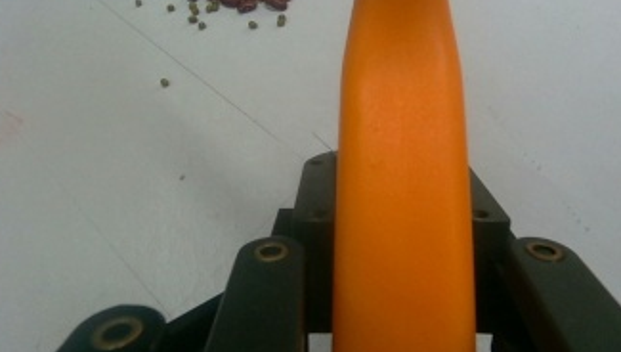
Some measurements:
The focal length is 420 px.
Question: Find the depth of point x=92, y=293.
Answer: 19.3 centimeters

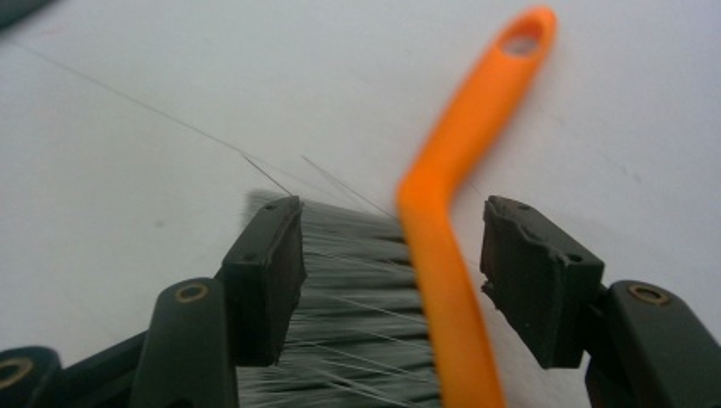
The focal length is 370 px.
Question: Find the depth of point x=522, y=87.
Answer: 15.7 centimeters

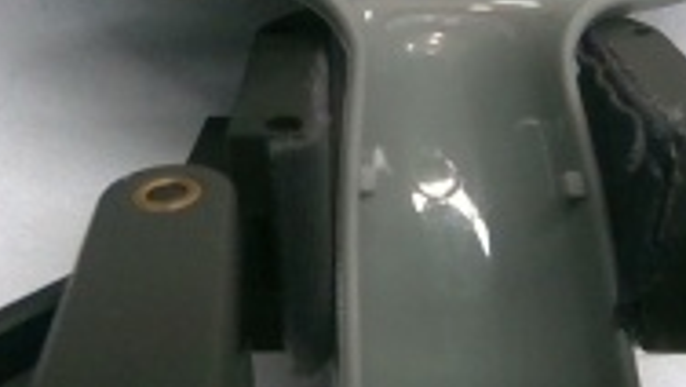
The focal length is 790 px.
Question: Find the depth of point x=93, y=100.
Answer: 11.3 centimeters

